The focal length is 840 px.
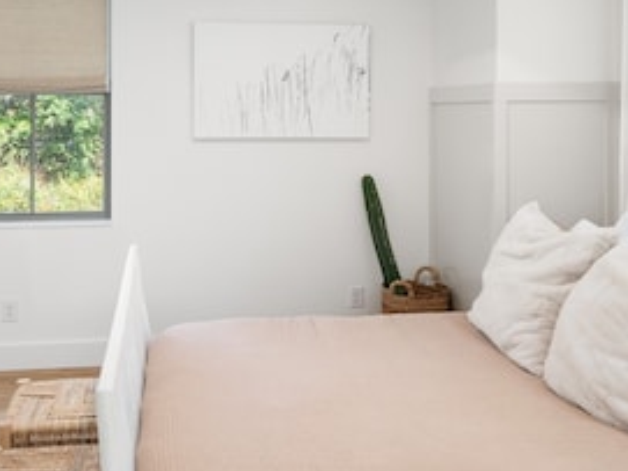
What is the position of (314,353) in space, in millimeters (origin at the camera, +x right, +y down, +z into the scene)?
(-4, 371, 2646)

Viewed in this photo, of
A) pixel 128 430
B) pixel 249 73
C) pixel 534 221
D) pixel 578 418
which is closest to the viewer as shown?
pixel 128 430

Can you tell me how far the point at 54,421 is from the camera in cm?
243

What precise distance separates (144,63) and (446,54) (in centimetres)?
160

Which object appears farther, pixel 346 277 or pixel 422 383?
pixel 346 277

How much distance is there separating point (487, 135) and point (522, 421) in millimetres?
2069

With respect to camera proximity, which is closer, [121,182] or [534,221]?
[534,221]

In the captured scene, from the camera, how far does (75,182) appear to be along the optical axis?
14.7 feet

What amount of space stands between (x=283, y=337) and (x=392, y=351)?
0.38 meters

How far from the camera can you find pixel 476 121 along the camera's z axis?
406cm

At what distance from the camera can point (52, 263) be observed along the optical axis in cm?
441

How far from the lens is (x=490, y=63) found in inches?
152

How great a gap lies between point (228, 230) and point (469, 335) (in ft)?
6.44

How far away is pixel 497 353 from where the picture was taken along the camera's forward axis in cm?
269

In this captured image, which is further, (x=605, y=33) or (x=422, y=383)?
(x=605, y=33)

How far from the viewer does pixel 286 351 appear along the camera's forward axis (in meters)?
2.67

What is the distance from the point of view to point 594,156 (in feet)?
12.8

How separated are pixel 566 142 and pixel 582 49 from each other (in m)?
0.42

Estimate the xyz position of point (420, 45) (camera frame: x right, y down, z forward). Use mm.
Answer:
(589, -1066, 4730)

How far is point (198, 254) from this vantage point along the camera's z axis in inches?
179

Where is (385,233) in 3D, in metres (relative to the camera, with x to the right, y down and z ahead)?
(0.38, -0.01, 4.61)

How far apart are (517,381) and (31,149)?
304cm

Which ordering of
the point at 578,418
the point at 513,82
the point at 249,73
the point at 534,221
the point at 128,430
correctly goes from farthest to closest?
1. the point at 249,73
2. the point at 513,82
3. the point at 534,221
4. the point at 578,418
5. the point at 128,430
